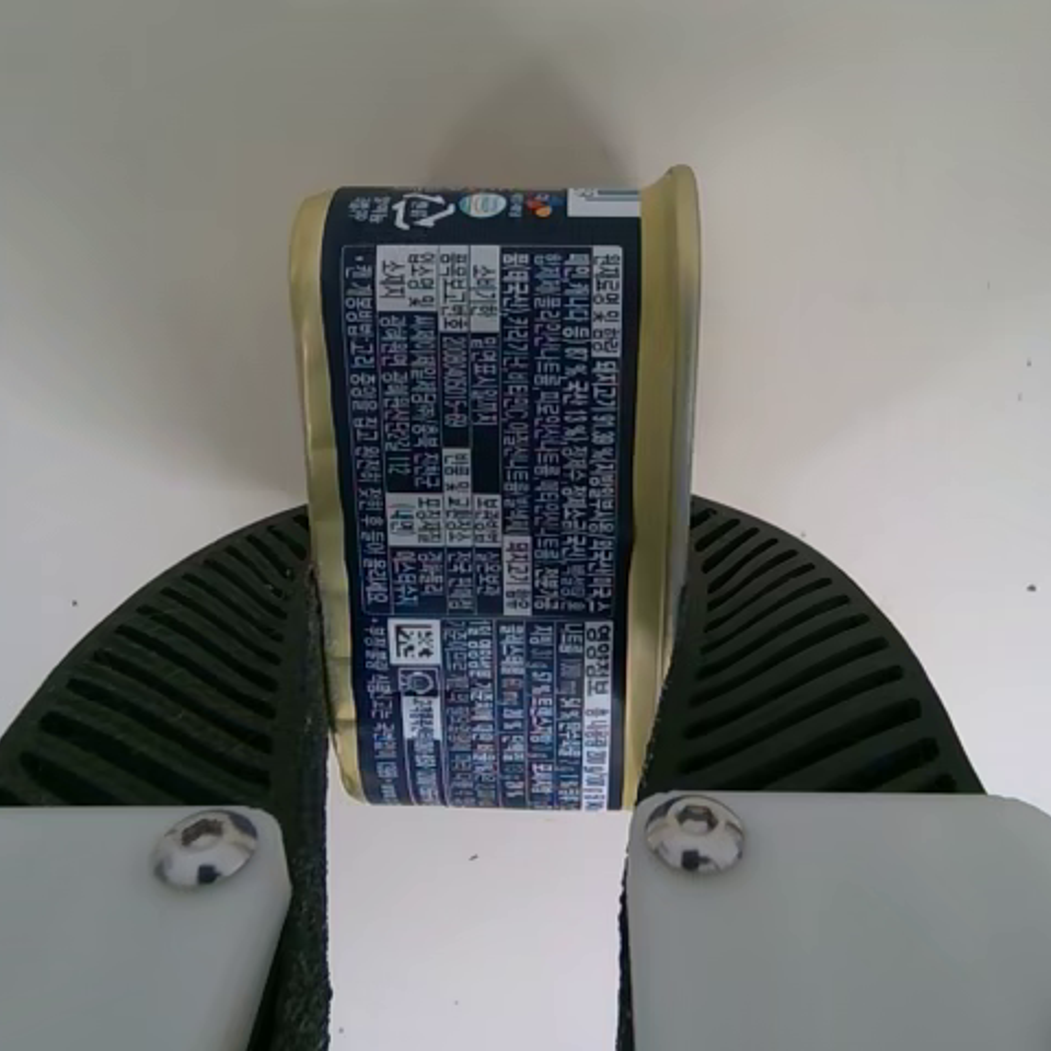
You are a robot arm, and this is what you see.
Compute the real length of the can. Answer in meters. Roughly is fine.
Maybe 0.08 m.
Estimate the distance from the camera to the can. Answer in meters. Roughly is fine.
The depth is 0.10 m.
open gripper how much for the can? Answer in meters. Roughly is fine.
0.05 m wide.
